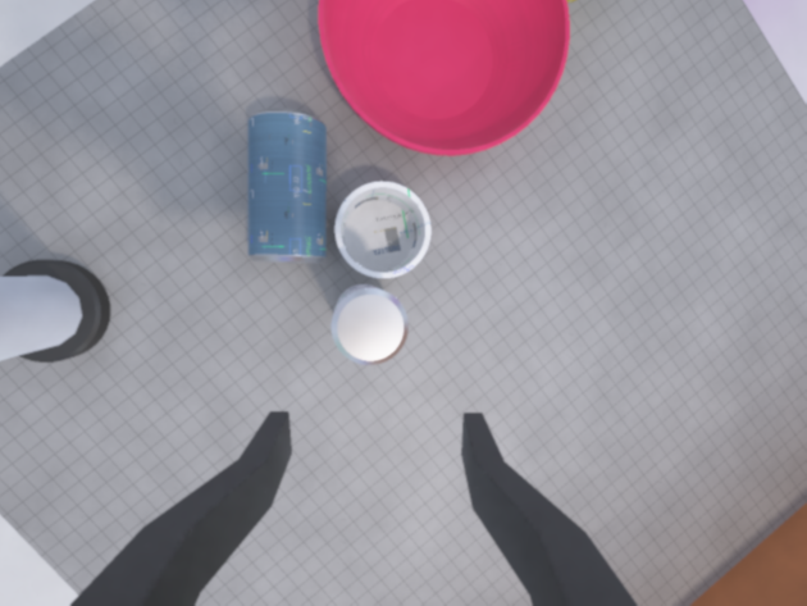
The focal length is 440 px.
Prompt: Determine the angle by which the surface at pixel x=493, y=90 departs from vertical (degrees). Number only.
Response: 56

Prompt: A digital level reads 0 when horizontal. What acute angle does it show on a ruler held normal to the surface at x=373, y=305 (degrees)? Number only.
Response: 90

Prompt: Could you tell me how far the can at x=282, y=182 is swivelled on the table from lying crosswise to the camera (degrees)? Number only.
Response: 89

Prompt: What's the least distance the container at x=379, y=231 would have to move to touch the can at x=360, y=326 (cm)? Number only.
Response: 0.8

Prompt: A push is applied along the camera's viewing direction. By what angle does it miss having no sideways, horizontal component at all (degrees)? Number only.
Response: 8

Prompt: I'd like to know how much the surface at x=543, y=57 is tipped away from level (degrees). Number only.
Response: 57

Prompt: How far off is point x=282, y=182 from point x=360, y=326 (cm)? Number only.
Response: 14.1

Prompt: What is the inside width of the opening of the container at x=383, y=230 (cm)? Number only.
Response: 7.2

